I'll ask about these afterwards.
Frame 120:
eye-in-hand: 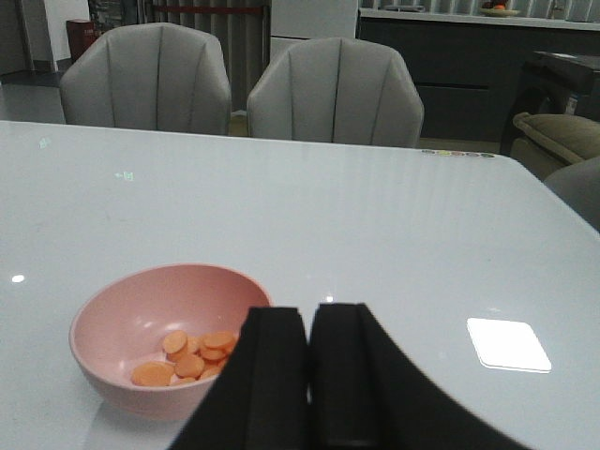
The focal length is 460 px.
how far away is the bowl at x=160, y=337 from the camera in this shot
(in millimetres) I'd estimate 367 mm.
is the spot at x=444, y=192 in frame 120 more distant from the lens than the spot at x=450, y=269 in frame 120 Yep
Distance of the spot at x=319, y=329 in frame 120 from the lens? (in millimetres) 104 mm, roughly.
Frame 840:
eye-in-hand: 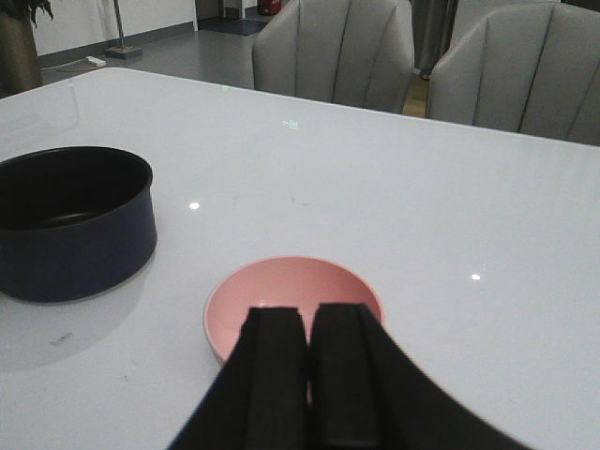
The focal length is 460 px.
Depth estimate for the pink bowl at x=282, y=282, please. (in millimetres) Depth: 402 mm.
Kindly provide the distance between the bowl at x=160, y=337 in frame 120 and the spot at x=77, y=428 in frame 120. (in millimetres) roughly 85 mm
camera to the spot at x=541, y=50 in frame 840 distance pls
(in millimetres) 1150 mm from the camera.
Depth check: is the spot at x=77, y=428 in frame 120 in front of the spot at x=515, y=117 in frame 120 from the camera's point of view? Yep
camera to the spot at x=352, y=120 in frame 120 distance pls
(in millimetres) It's 1310 mm away.
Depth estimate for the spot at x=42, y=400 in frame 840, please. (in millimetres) That's 341 mm.
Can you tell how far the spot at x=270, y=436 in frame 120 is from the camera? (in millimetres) Maybe 74 mm.
